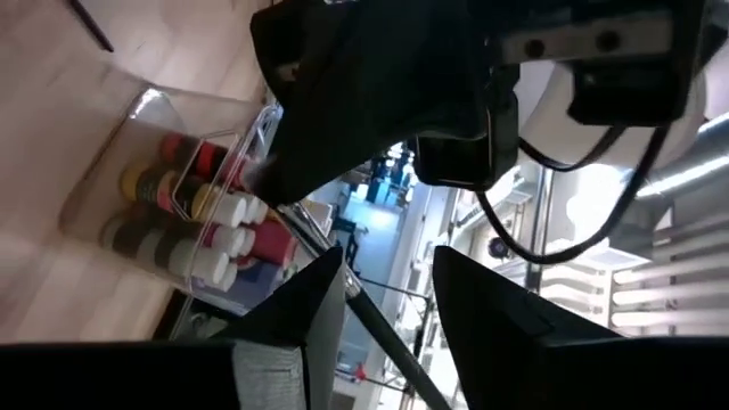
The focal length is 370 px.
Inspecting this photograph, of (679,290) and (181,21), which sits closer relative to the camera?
(181,21)

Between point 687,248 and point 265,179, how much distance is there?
2878 mm

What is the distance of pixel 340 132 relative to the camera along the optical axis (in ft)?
0.382

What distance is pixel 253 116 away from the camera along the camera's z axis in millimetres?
308

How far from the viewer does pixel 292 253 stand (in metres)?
0.413

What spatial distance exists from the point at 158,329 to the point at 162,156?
25.2cm

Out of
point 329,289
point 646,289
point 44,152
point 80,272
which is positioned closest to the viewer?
point 329,289

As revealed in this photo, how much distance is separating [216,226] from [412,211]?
3.784m

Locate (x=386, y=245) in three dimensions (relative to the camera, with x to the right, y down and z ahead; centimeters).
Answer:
(24.9, 46.6, 394.5)

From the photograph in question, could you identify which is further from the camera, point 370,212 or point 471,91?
point 370,212

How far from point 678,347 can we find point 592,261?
3.106 m

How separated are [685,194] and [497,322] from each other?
300.0cm

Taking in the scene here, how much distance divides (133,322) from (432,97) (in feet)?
1.388

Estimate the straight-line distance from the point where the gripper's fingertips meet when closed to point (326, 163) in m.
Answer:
0.038

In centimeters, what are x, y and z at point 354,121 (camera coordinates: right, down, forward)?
(-0.3, -2.6, 11.9)

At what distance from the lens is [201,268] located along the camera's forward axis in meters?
0.307

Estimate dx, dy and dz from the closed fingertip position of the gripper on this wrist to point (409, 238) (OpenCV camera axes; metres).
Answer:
(0.488, 0.382, 3.901)

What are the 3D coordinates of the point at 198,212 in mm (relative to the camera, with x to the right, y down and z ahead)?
(-138, 9, 310)

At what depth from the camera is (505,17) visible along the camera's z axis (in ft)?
0.405

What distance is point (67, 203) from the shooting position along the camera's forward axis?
26.6 cm

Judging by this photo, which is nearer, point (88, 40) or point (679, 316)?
point (88, 40)

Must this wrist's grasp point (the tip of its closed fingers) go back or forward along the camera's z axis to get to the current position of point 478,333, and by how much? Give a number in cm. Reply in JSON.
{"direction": "back", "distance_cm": 3.2}

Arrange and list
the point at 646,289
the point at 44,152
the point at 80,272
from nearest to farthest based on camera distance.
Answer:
1. the point at 44,152
2. the point at 80,272
3. the point at 646,289

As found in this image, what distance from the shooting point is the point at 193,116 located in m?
0.335

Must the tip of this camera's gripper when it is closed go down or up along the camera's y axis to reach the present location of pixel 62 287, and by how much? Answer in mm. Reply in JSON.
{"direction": "down", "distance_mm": 49}

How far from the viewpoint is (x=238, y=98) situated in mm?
489

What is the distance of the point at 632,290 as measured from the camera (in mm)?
2503
